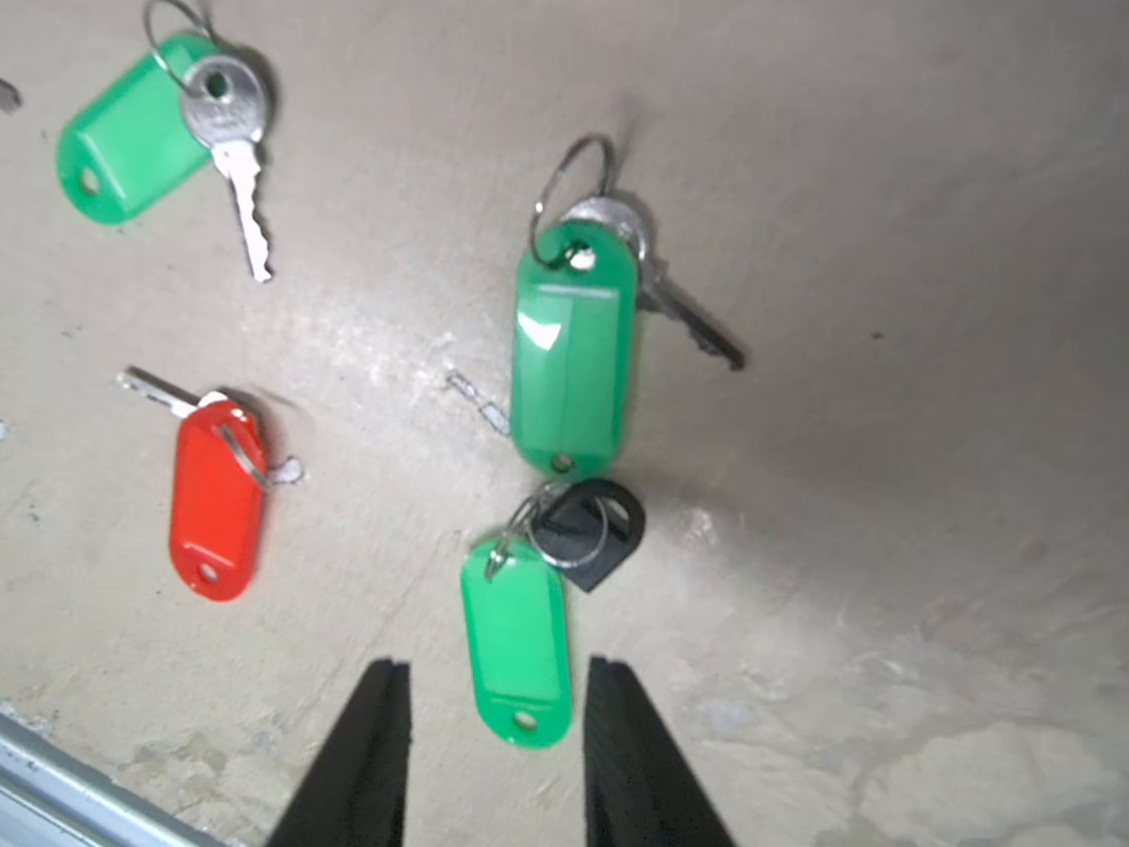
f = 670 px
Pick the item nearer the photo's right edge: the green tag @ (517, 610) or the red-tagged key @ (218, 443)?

the green tag

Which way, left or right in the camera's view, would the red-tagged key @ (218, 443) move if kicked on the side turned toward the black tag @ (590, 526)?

left

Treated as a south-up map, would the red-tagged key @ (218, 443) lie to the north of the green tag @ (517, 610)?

no

